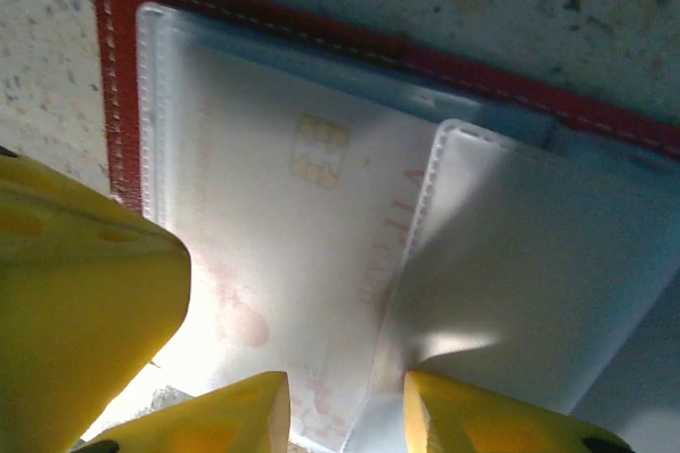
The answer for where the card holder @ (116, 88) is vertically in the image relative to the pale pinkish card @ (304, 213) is up.
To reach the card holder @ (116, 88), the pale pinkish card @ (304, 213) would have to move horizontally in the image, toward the left.
